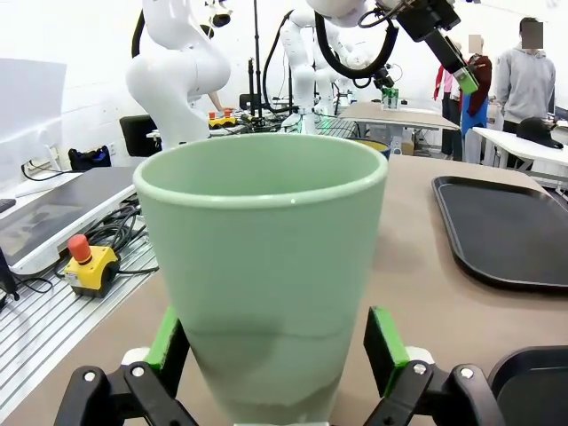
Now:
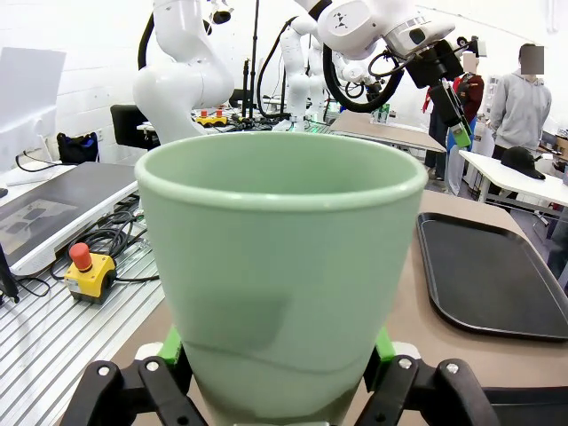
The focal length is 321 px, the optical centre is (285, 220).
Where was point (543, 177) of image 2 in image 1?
[561, 146]
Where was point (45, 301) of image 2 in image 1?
[47, 298]
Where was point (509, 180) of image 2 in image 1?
[528, 150]
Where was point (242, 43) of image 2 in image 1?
[247, 47]
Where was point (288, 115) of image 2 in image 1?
[296, 108]
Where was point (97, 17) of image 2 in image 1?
[98, 33]
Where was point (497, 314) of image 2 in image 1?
[532, 269]
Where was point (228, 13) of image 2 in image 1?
[227, 16]
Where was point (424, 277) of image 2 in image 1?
[446, 236]
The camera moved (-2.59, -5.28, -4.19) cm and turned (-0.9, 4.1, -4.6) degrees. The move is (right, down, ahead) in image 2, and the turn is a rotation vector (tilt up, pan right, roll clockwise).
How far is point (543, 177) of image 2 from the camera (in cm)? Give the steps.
Same point in image 1: (561, 146)
Lens distortion: too large to triangulate
Depth by eye ≈ 119.7 cm
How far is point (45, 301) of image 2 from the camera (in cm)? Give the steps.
Same point in image 1: (47, 298)
Lens distortion: too large to triangulate
Depth by eye ≈ 48.0 cm
